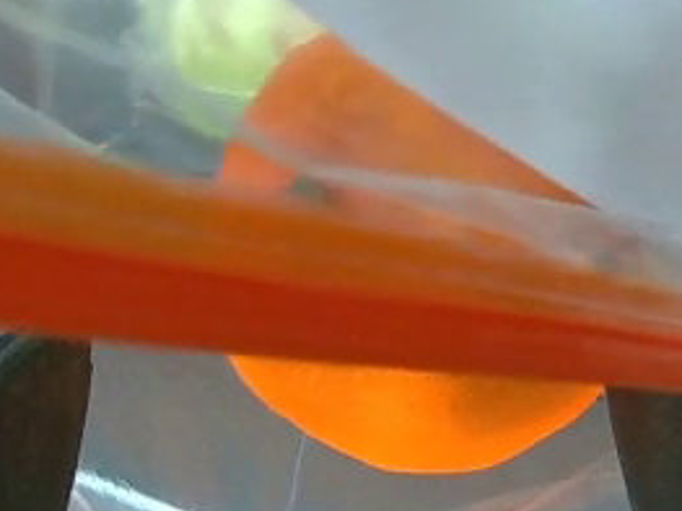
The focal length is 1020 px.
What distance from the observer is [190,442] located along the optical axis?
357 millimetres

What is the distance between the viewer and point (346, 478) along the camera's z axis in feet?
1.16

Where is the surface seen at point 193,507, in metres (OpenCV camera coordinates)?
(-0.054, 0.091, 0.376)

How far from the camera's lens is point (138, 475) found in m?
0.37

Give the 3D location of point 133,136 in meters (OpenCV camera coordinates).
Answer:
(-0.059, -0.034, 0.288)

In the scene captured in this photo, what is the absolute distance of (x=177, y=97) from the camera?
0.912ft

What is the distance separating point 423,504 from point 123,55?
0.18 metres

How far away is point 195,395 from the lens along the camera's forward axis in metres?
0.34

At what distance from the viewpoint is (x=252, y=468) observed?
36.0 cm

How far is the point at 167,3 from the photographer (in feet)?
0.86

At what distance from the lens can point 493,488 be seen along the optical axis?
1.136 ft

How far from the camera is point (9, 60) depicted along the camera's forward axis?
283 mm

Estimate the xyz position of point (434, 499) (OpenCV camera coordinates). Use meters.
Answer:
(0.032, 0.083, 0.353)
